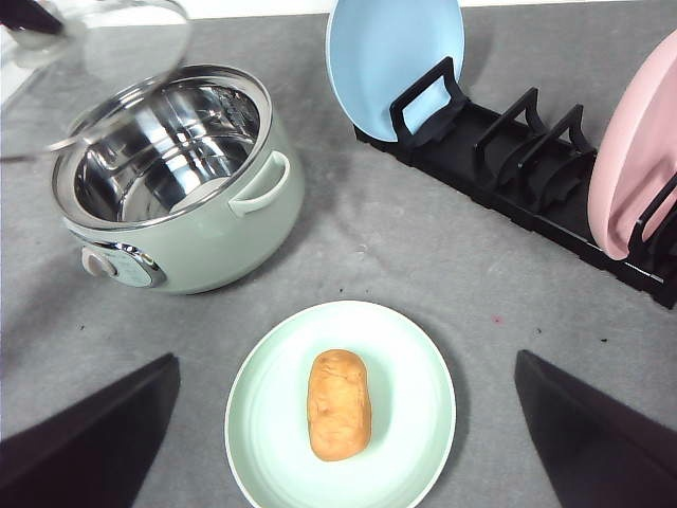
<question>Which is closer to where the photo was taken from, the green plate at (413, 395) or the black dish rack?</question>
<answer>The green plate</answer>
<question>Could you tell me how long the potato is in the real world?</question>
<answer>88 mm</answer>
<question>Estimate the potato's real width, not how big it looks in the image.</question>
<answer>51 mm</answer>
